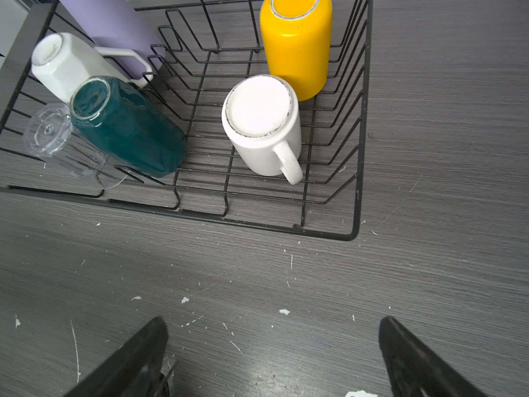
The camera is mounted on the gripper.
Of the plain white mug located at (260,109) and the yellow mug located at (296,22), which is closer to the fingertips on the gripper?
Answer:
plain white mug
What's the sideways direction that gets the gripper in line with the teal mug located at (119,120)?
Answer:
left
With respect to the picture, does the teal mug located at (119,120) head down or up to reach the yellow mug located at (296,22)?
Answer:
up
